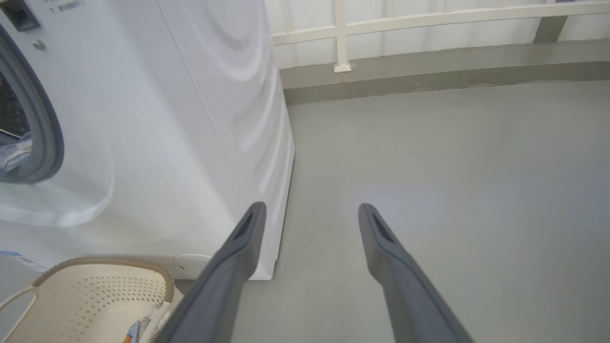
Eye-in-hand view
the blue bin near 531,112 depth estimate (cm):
no blue bin visible
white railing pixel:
340,38
